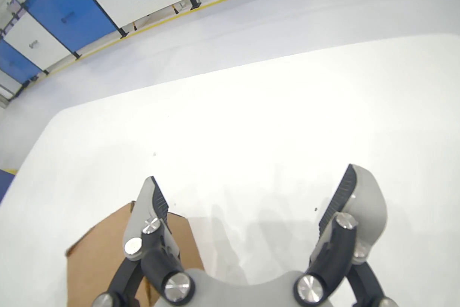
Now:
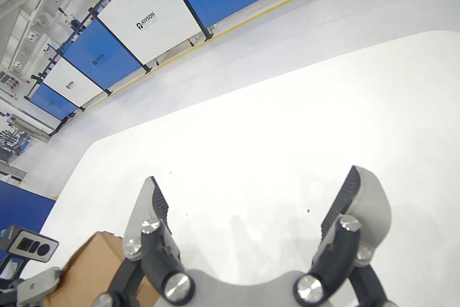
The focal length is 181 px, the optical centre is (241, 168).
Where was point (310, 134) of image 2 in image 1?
[310, 125]
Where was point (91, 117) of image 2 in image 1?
[55, 82]
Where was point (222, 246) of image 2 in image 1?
[213, 236]
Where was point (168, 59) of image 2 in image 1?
[148, 24]
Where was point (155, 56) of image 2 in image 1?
[133, 19]
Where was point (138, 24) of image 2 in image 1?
out of view
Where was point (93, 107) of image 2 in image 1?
[58, 71]
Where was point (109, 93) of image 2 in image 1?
[78, 57]
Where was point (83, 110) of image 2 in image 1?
[47, 73]
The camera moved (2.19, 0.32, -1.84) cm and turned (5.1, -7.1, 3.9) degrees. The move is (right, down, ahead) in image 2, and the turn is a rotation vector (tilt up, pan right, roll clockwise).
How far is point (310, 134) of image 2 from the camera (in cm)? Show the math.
Same point in image 1: (310, 125)
Lens distortion: small
With the camera's turn undone = (310, 125) rotated by (-5.1, 7.1, -3.9) degrees = (333, 134)
Shift in x = 333 - 310 = 23 px
Pixels from centre = 333 - 241 = 92 px
Depth = (focal length * move right - pixels from centre * move ahead) / shift = (181 * 2.19 - 92 * (-1.84)) / 23 = (396.39 - (-169.28)) / 23 = 565.67 / 23 = 24.6 cm
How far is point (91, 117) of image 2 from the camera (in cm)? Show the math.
Same point in image 1: (55, 82)
Lens distortion: too large to triangulate
Estimated depth: about 377.3 cm
